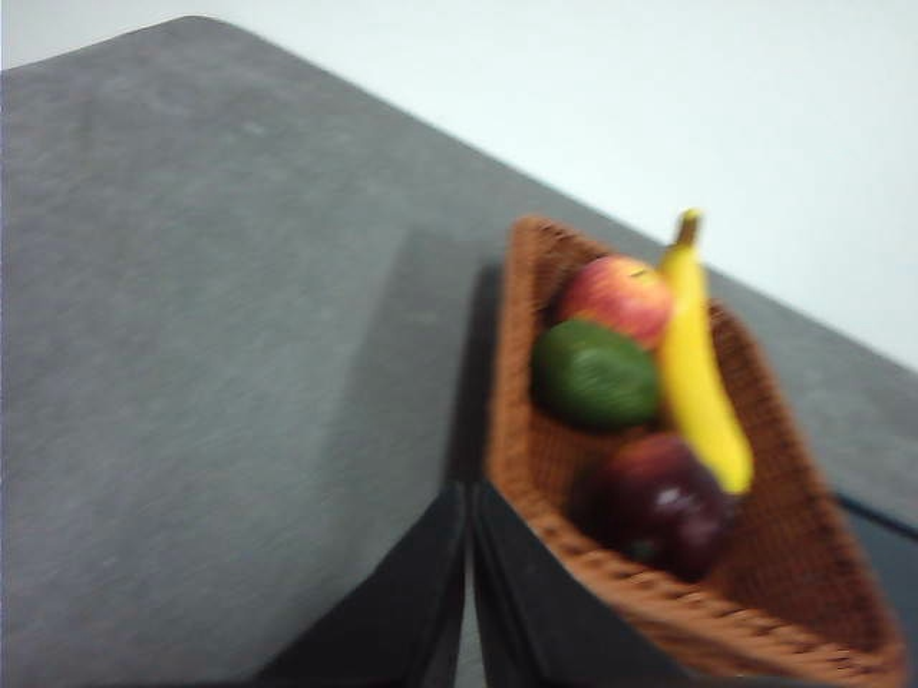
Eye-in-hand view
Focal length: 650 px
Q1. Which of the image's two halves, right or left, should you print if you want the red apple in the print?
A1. right

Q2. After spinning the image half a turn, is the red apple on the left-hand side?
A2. yes

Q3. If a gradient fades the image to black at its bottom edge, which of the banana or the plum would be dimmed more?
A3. the plum

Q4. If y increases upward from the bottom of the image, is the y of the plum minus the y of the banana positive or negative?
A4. negative

